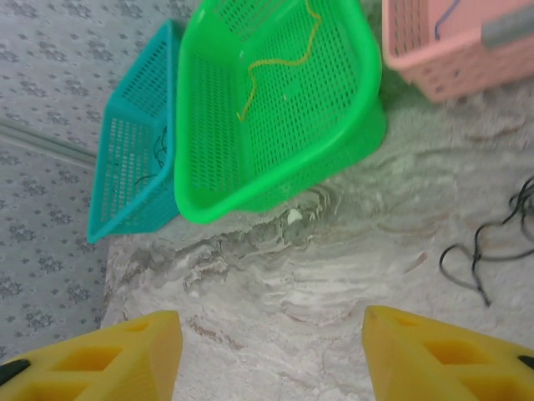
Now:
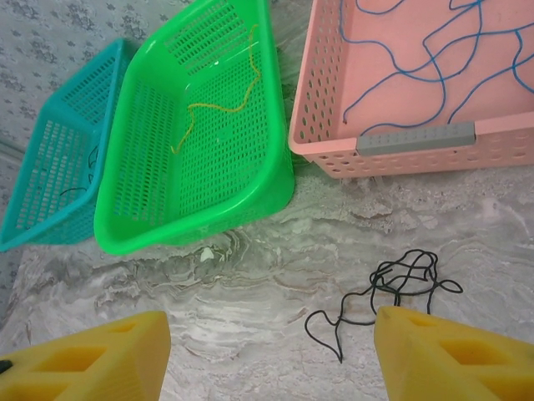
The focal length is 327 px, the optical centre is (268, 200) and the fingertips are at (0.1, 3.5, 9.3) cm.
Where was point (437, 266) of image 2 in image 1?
out of view
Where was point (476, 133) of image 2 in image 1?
out of view
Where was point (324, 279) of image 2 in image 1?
[445, 216]
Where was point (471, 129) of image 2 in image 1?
out of view
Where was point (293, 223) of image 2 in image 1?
[391, 163]
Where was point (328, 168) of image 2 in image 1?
[429, 88]
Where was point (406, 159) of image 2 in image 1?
out of view
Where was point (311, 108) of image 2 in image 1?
[401, 21]
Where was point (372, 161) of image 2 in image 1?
[493, 62]
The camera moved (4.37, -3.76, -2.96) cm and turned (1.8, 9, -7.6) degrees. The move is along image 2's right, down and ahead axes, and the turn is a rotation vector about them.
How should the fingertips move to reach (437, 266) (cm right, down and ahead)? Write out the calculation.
Match in image 1: out of view, so can't triangulate
Depth ≈ 26.6 cm
Right of the camera ≈ 14.0 cm
Down from the camera ≈ 5.4 cm
From the fingertips = (right, down, depth) - fingertips = (14.0, 5.4, 26.6) - (0.1, 3.5, 9.3) = (13.9, 1.9, 17.3) cm
Would closing now pinch that exact spot? no
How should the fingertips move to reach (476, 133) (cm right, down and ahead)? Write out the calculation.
Match in image 1: out of view, so can't triangulate
Depth ≈ 20.9 cm
Right of the camera ≈ 13.5 cm
Down from the camera ≈ -4.4 cm
From the fingertips = (right, down, depth) - fingertips = (13.5, -4.4, 20.9) - (0.1, 3.5, 9.3) = (13.4, -7.9, 11.6) cm
Would closing now pinch that exact spot? no
